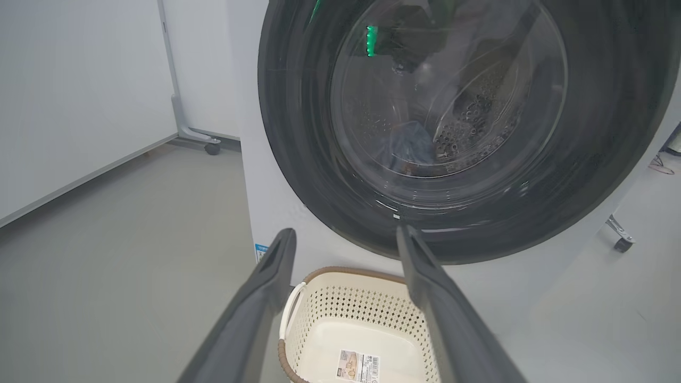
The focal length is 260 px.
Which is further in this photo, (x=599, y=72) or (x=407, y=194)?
(x=407, y=194)

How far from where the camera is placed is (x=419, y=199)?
437 mm

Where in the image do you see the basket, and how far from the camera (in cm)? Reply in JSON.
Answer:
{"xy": [345, 303], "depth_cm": 55.7}

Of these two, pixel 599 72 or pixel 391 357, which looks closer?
pixel 599 72

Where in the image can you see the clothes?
(409,146)

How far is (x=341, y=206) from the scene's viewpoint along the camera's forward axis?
443mm

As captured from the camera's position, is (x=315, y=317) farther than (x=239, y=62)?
Yes

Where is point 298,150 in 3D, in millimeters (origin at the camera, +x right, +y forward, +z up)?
(-65, 394, 81)

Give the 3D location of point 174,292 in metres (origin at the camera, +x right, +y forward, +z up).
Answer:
(-0.331, 0.509, -0.175)

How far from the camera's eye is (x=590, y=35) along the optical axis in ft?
0.888

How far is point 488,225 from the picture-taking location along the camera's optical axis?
389 mm

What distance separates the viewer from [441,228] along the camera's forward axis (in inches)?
16.49

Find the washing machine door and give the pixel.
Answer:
[298, 132]

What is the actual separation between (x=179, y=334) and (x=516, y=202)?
0.594 metres

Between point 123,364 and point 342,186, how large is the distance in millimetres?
450

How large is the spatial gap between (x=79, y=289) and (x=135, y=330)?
0.137m

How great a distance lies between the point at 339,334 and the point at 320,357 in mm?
63

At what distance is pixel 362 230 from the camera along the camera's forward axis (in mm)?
455

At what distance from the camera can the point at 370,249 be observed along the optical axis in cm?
46.3

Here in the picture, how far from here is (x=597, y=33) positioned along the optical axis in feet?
0.874
